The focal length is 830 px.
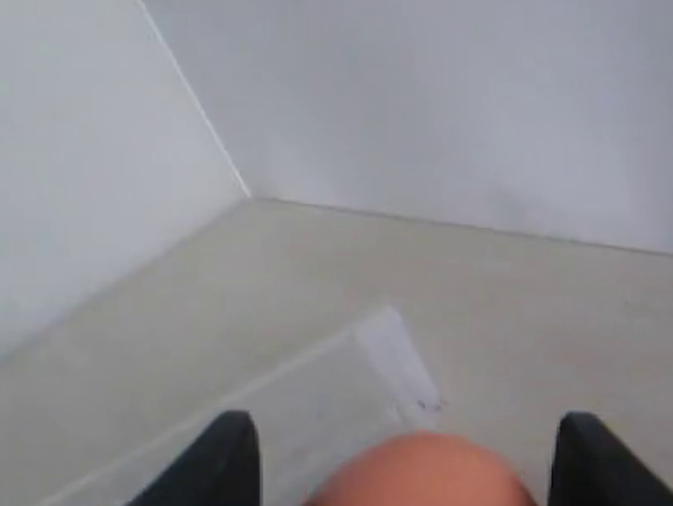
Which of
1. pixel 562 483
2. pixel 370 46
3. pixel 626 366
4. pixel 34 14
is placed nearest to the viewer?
pixel 562 483

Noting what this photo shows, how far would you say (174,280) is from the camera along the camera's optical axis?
0.94 m

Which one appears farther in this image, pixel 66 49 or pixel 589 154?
pixel 66 49

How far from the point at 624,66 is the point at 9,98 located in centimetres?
66.7

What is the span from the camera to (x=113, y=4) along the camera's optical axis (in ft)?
3.03

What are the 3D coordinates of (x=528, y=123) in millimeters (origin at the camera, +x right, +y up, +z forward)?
(129, 87, 549)

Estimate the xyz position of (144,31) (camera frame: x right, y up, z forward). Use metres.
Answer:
(-0.211, 0.245, 0.947)

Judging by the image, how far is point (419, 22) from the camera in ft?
1.90

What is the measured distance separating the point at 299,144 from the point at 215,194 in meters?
0.21

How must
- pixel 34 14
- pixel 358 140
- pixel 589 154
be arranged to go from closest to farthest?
pixel 589 154 → pixel 358 140 → pixel 34 14

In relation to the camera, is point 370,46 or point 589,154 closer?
point 589,154

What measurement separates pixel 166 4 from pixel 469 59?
46.8 centimetres

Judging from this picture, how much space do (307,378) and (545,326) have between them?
0.16 meters

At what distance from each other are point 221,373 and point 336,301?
0.356 feet

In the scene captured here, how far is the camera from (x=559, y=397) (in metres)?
0.45

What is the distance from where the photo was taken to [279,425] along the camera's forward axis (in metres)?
0.47

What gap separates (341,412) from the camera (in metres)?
0.48

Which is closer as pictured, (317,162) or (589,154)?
(589,154)

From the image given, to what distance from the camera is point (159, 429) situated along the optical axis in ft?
2.11

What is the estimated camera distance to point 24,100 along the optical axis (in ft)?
2.97

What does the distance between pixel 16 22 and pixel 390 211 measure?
432mm

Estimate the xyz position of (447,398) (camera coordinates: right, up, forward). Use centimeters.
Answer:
(6.7, -8.8, 49.7)

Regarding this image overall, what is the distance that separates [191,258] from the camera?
0.98 m
